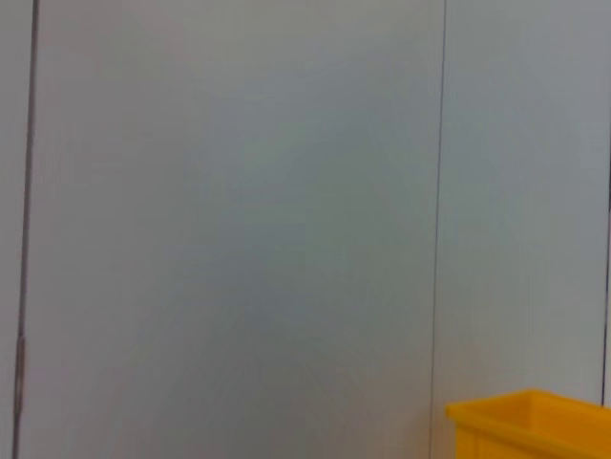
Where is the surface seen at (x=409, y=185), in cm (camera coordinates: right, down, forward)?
(10.8, -4.5, 57.3)

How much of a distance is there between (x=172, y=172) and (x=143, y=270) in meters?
0.073

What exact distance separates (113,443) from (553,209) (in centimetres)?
59.3

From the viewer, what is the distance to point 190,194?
0.433 m

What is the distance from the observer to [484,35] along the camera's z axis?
642 mm

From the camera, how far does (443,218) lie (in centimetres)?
60.7

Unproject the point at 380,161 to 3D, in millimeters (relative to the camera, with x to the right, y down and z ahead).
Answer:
(77, -67, 548)

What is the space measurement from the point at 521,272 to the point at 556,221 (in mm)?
101

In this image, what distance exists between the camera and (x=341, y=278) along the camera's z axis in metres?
0.523

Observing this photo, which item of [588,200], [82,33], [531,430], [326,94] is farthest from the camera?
[588,200]

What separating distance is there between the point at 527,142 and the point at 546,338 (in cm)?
25.0

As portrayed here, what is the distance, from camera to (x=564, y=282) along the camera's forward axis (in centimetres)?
77.3

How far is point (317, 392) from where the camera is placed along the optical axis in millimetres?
507

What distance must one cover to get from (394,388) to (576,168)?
0.422 metres

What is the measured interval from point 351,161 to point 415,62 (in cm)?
13.1

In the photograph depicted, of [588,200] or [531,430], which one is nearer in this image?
[531,430]

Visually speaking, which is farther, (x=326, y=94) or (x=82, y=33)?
(x=326, y=94)

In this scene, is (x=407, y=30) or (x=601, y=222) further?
(x=601, y=222)

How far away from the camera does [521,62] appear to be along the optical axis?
68.9 centimetres

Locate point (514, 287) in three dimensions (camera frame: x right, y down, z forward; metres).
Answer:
(0.254, 0.066, 0.694)

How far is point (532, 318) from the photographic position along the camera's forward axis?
722 mm

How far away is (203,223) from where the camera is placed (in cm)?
44.0

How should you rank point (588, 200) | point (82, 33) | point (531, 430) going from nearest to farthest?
point (82, 33) → point (531, 430) → point (588, 200)
